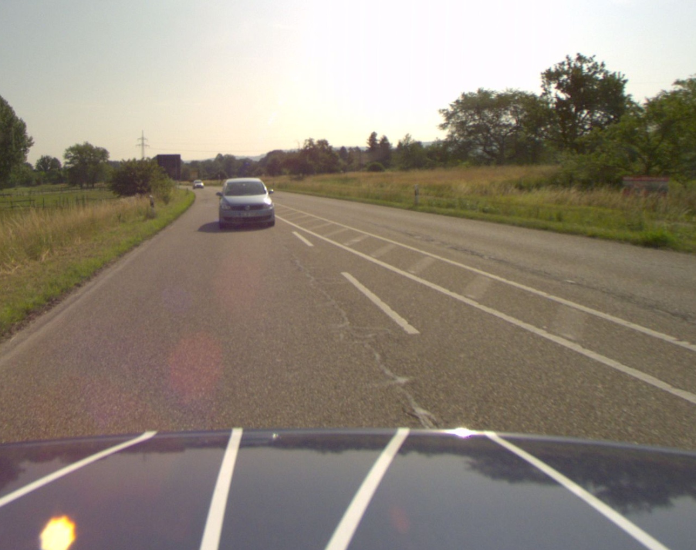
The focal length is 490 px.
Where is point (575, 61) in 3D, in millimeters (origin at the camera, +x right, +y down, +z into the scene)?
(17320, -16834, 41093)

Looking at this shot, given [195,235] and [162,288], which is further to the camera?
[195,235]

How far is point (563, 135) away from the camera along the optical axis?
3926 cm

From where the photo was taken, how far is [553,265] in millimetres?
9477

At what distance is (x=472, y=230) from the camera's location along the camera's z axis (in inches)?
562

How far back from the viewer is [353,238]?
1302cm

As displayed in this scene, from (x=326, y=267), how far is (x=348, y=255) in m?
1.32

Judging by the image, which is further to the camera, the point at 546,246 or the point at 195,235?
the point at 195,235

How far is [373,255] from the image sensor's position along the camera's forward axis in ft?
33.9

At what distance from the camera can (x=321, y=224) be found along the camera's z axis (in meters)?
16.6

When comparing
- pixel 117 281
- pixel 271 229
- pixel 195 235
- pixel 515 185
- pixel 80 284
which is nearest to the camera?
pixel 80 284

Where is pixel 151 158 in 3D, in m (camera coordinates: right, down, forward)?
(-14.68, -8.44, 33.83)

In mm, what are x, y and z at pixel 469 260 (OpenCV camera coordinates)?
(2102, -321, 9927)

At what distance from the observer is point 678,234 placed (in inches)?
505

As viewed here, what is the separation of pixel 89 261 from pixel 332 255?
5029 millimetres

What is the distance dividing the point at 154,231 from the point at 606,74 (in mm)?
40547

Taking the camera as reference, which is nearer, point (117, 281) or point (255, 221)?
point (117, 281)

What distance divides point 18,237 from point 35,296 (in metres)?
4.69

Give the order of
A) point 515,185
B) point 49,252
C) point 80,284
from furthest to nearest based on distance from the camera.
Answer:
point 515,185 > point 49,252 > point 80,284

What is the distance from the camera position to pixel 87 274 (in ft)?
26.2

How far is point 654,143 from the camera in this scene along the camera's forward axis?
25.7 meters

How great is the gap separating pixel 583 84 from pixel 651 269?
114ft

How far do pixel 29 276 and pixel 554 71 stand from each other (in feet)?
133
